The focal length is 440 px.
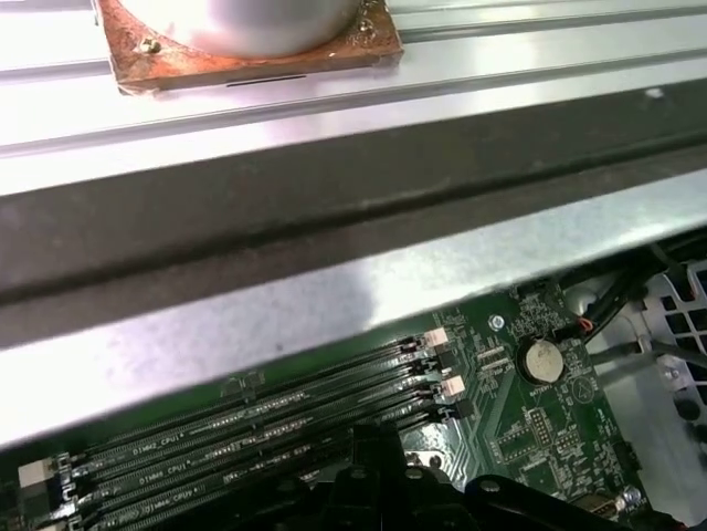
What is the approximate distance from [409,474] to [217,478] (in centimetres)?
8.9

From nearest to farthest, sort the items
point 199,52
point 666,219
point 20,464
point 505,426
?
point 666,219 → point 20,464 → point 505,426 → point 199,52

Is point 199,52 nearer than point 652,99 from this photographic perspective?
No

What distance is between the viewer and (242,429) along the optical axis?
169 mm

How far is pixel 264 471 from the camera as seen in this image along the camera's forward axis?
168 millimetres

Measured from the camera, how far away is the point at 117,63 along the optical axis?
0.697ft

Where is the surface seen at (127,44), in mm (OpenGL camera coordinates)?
(-111, 112, -216)

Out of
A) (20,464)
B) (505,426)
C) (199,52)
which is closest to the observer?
(20,464)

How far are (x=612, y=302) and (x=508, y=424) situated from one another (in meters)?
0.097

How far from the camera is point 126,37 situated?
217 mm

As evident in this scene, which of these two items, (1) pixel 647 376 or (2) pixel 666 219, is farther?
(1) pixel 647 376

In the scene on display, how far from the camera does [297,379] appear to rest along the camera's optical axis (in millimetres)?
179

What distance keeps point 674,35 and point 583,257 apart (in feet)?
1.298

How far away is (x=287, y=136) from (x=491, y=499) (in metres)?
0.196

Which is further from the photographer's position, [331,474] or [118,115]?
[118,115]

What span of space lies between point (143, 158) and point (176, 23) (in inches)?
2.71

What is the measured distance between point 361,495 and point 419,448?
96 mm

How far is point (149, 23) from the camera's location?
21.9cm

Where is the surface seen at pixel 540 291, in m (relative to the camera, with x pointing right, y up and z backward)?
(0.095, -0.011, -0.220)

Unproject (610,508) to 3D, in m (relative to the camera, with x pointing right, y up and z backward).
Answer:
(0.110, -0.101, -0.185)

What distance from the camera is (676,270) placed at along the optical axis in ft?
0.749

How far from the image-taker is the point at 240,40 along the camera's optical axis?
22.1 centimetres

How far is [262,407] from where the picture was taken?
173 millimetres
